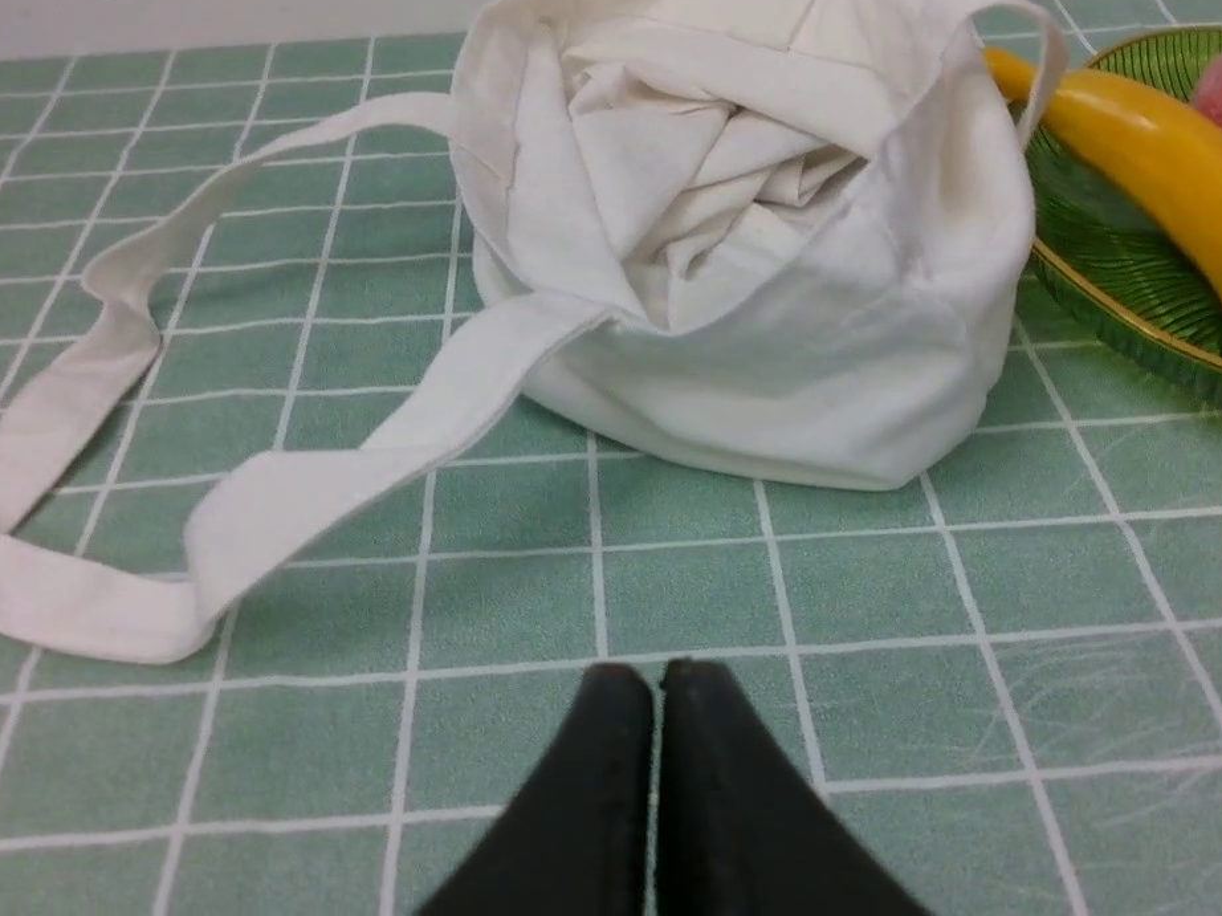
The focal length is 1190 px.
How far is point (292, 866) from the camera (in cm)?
26.0
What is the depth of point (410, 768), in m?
0.277
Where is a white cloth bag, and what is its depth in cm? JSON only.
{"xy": [758, 227], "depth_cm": 43.4}
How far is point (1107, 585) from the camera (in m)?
0.311
